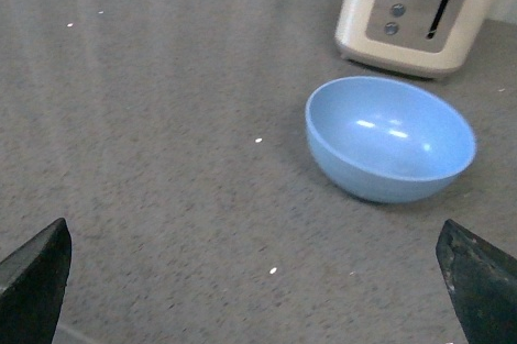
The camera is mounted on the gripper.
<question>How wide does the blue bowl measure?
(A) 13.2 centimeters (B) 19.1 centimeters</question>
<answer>A</answer>
